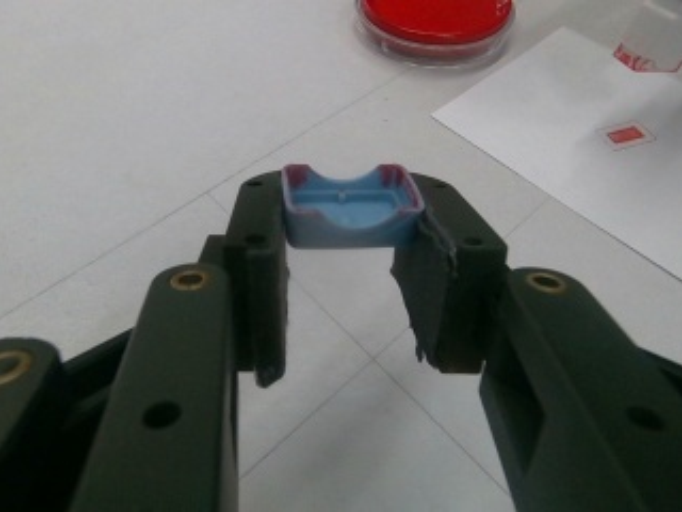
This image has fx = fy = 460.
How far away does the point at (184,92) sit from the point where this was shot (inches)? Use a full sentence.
The depth at the point at (184,92) is 8.4 inches.
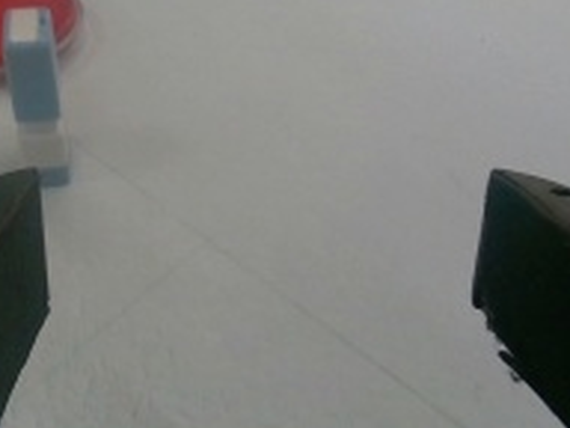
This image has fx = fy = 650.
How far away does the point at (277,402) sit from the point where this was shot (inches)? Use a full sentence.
The depth at the point at (277,402) is 7.2 inches.
